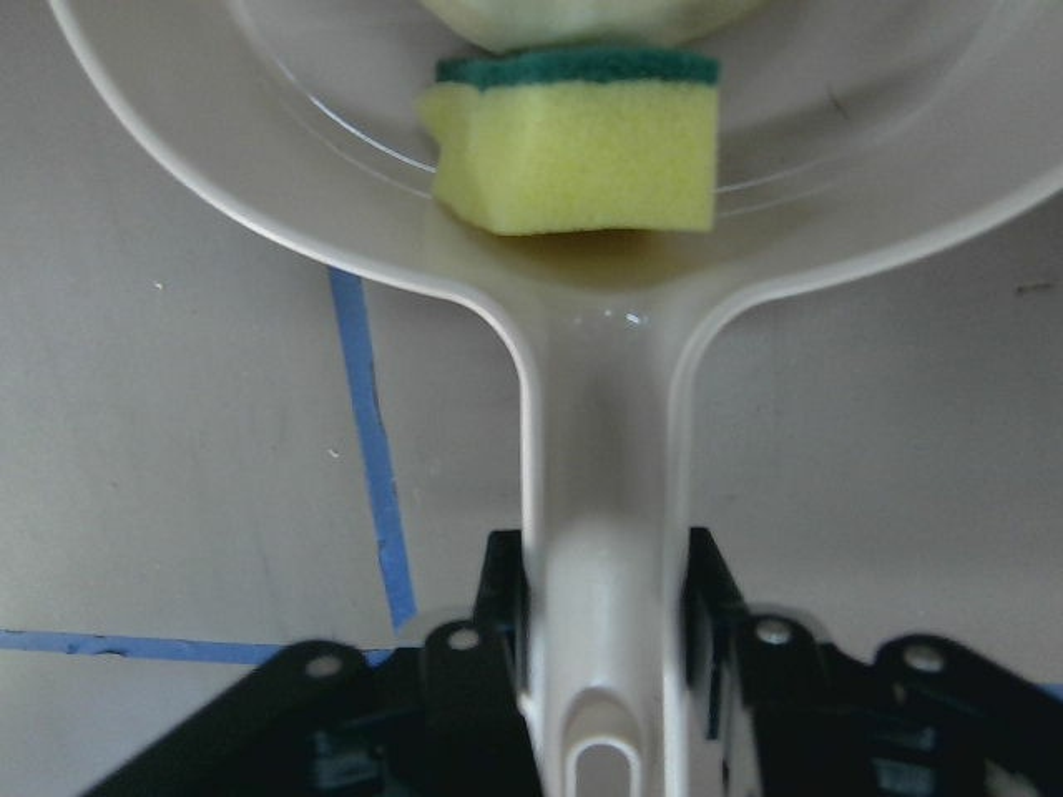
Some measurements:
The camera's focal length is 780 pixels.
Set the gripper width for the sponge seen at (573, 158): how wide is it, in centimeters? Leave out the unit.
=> 3.6
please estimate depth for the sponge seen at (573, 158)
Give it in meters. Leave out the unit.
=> 0.154
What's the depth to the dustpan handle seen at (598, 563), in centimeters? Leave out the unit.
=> 15.1
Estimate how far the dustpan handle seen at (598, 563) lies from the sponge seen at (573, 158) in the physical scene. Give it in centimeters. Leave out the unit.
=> 8.0
